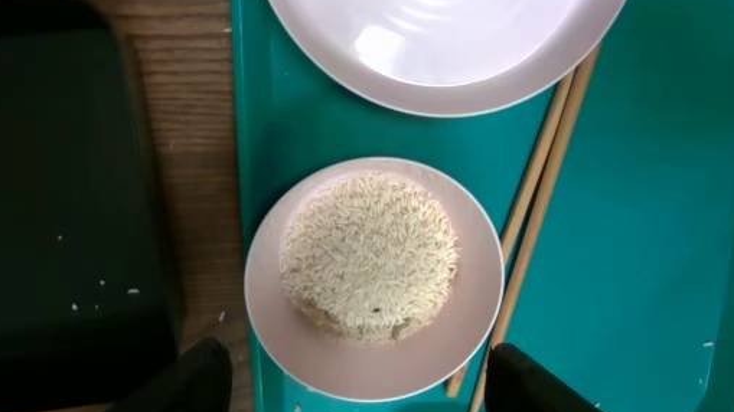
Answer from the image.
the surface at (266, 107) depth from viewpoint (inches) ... 9.2
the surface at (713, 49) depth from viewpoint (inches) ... 10.0
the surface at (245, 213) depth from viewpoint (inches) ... 9.2
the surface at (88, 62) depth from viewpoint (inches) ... 8.7
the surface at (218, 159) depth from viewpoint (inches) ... 9.6
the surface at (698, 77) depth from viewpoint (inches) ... 10.1
